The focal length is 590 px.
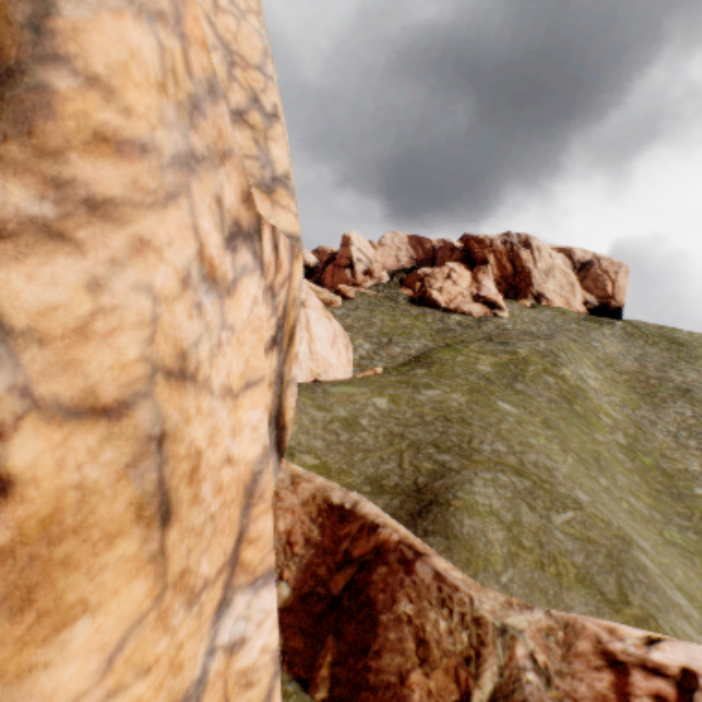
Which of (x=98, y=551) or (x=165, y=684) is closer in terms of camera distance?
(x=98, y=551)

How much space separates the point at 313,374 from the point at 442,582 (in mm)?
19329

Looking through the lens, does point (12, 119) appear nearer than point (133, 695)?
Yes

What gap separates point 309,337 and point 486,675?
71.3 feet

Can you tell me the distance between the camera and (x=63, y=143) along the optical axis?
362 cm

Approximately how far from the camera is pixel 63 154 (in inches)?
143

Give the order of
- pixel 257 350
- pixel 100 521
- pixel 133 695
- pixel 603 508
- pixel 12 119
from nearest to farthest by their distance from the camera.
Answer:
pixel 12 119 < pixel 100 521 < pixel 133 695 < pixel 257 350 < pixel 603 508

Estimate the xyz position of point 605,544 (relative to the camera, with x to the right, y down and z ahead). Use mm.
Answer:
(7516, 5626, 16892)

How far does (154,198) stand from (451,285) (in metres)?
74.3

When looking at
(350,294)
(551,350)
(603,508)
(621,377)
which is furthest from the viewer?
(350,294)

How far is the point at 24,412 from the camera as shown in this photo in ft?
12.0

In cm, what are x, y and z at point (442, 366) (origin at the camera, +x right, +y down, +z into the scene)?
(555, 85, 3433)

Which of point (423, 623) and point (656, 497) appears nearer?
point (423, 623)

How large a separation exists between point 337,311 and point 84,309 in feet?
206

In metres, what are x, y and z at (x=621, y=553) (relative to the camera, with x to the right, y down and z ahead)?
(7.96, 5.87, 16.77)

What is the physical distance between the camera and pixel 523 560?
15.5 m

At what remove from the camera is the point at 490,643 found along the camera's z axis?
1146 centimetres

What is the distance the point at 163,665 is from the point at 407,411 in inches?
827

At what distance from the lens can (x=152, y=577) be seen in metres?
4.71

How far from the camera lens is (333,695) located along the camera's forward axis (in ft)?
37.6

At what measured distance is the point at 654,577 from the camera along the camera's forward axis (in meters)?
16.4

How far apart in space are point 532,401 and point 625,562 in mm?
16124

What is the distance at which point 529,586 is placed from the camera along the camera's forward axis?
14669 millimetres
